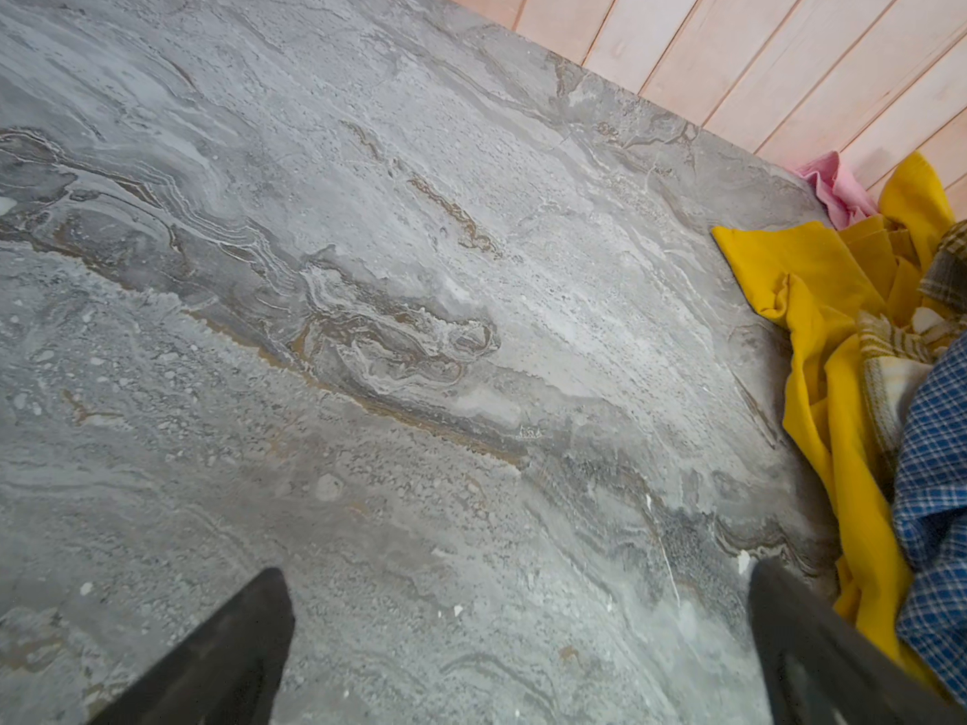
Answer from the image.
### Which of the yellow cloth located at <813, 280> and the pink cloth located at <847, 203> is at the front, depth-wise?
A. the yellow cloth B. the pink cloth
A

